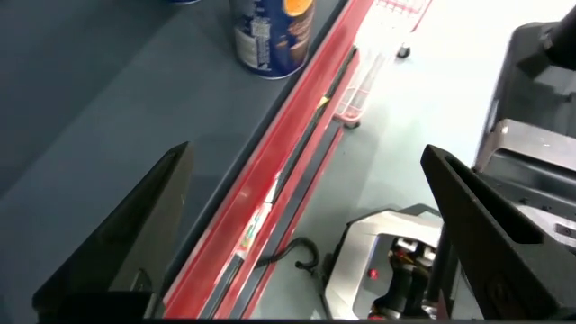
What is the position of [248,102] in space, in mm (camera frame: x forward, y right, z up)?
(264, -36, 59)

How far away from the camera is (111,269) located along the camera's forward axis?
0.230 ft

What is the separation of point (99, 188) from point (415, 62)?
1564mm

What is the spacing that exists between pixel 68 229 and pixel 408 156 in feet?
4.189

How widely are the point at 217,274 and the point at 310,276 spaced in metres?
0.913

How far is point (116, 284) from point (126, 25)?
308 mm

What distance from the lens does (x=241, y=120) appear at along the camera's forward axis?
0.843 ft

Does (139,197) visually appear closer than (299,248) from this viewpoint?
Yes

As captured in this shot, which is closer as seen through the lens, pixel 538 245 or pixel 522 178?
pixel 538 245

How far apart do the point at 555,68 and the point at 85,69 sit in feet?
1.997

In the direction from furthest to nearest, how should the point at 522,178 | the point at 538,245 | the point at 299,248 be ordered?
the point at 299,248, the point at 522,178, the point at 538,245

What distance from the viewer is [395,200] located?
1.229 metres

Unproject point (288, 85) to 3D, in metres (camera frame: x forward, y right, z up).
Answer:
(0.274, -0.001, 0.076)

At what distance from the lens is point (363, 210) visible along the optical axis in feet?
3.936

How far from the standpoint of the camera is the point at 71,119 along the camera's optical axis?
0.832ft

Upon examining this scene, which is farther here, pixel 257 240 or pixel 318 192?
pixel 318 192

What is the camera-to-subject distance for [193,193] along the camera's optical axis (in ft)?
0.756

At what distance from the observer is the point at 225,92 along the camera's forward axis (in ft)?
0.879

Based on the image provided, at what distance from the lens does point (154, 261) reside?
88mm

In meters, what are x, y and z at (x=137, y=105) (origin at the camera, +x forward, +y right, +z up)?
(0.260, -0.135, 0.056)

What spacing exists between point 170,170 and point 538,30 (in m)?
0.618

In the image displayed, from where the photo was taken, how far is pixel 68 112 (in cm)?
25.6

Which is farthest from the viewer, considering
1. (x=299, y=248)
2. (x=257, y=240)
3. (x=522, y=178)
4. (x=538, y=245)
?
(x=299, y=248)
